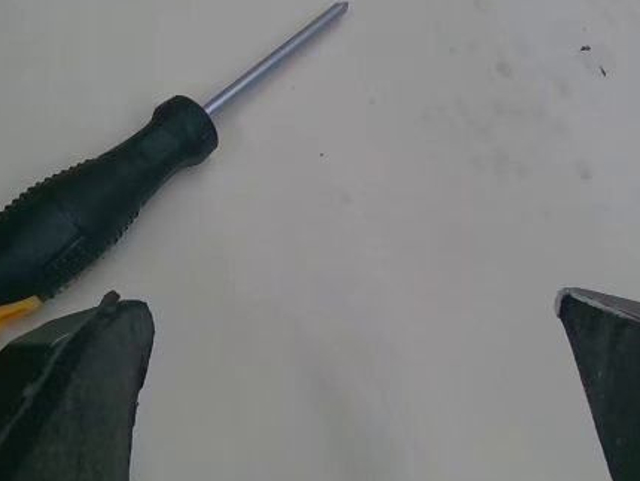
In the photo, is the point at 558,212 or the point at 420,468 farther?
the point at 558,212

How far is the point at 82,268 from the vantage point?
14.9 centimetres

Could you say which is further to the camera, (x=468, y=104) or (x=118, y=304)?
(x=468, y=104)

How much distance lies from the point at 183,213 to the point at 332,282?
4.8cm

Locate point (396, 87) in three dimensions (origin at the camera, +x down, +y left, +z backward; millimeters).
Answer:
(-54, -27, -207)

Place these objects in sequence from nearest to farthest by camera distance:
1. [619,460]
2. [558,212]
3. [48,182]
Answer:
[619,460] < [48,182] < [558,212]

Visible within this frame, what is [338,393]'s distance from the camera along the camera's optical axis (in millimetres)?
162

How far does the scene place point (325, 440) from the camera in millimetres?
156

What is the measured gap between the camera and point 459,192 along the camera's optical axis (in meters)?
0.20

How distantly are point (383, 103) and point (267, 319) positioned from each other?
8.7 centimetres

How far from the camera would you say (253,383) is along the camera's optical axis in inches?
6.22

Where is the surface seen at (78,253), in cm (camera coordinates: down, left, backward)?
(0.3, 6.1, -14.6)

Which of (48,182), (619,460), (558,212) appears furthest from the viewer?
(558,212)

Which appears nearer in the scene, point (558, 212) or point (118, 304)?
point (118, 304)

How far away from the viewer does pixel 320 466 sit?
15.3 centimetres

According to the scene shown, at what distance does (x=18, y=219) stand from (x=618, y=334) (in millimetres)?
131

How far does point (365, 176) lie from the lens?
0.631 ft

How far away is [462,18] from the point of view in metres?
0.23

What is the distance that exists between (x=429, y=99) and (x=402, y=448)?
119 millimetres

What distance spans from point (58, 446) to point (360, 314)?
0.385ft

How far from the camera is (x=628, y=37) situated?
0.800 ft

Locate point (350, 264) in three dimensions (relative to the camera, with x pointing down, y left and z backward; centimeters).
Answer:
(0.7, -0.9, -17.9)

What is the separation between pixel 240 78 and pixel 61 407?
14.4 cm
